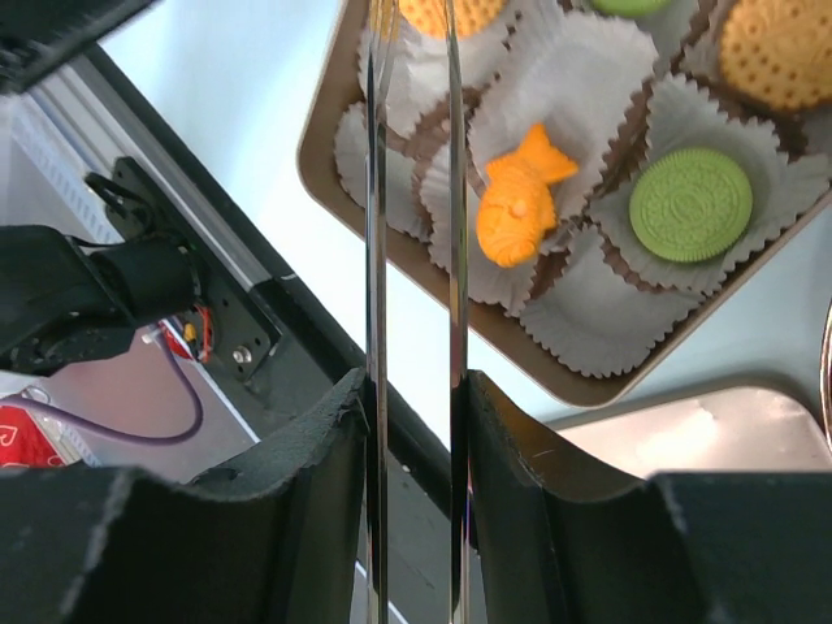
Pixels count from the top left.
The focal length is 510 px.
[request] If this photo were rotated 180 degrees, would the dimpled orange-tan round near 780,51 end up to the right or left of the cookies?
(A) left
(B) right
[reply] A
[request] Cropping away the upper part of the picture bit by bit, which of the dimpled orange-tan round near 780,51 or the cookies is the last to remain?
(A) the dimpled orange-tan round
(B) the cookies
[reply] B
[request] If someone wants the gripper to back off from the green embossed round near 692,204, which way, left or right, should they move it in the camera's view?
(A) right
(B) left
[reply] B
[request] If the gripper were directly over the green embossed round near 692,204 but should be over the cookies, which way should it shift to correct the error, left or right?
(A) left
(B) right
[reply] A
